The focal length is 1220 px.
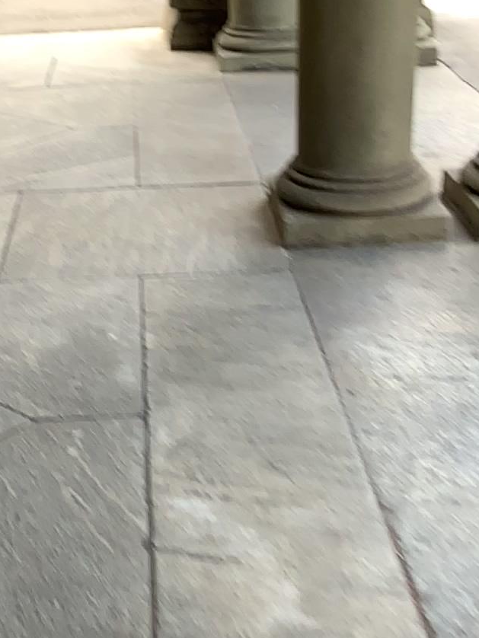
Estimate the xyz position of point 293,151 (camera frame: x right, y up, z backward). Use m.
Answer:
(0.19, 0.60, -4.37)

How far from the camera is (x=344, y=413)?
10.3 ft

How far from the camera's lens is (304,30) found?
4.18 metres

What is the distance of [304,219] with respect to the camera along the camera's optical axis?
423 cm

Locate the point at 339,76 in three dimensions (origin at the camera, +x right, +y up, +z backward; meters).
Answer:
(0.34, 0.82, -4.12)

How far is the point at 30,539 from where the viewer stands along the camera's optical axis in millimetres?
2606

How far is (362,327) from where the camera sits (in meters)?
3.61

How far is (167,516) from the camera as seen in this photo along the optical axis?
2.69 meters

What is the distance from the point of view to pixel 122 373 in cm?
334

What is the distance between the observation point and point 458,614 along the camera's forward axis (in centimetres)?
237

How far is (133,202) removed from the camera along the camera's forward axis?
15.3ft

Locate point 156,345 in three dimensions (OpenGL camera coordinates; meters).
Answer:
(-0.24, -0.08, -3.51)
